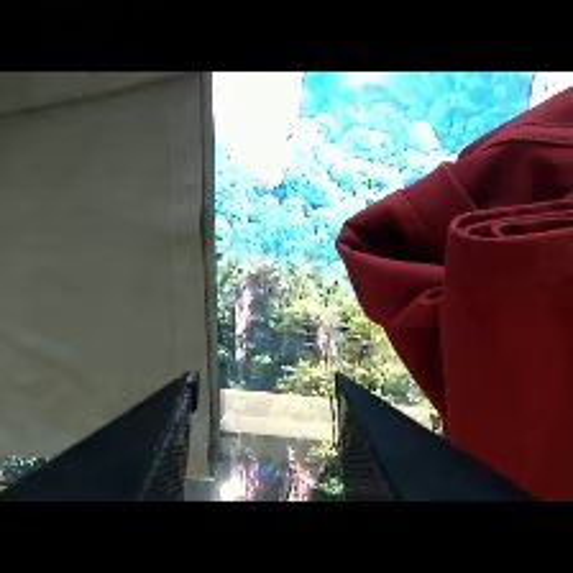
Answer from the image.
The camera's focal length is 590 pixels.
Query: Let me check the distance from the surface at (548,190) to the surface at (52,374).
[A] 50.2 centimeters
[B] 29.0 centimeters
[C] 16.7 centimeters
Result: B
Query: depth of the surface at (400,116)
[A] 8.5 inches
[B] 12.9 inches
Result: B
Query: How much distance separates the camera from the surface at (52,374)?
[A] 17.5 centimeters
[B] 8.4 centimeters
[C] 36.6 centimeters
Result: C
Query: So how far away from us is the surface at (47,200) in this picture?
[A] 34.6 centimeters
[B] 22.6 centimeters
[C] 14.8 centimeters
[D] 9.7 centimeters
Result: A
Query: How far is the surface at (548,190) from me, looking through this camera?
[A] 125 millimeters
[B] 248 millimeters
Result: B
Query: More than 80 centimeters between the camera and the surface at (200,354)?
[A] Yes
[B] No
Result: B
